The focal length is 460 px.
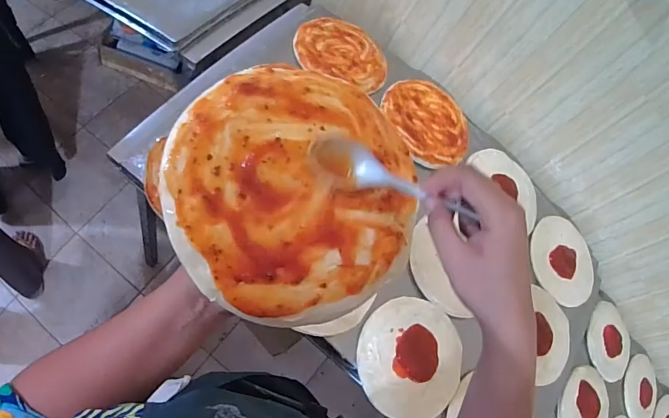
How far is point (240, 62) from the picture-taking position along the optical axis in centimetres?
85.3

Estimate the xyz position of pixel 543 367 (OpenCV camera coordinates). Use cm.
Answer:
(42.1, 28.3, 77.8)

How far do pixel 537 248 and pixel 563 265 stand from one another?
0.255 feet

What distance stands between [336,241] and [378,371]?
1.322 feet

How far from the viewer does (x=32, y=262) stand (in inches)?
42.09

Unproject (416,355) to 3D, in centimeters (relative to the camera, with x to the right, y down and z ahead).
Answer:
(14.0, 23.4, 71.3)

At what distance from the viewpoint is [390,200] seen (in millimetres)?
370

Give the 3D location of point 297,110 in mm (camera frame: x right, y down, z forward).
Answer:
(-26, -76, 343)

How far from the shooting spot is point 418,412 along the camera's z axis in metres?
0.681

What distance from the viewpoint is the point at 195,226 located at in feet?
0.976

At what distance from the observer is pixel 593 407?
0.882 m

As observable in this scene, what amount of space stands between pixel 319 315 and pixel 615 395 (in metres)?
1.033

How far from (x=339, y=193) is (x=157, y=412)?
0.207 metres

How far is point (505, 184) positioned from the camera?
941 mm

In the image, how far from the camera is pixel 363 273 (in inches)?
13.89

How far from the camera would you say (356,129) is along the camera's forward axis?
0.363 meters
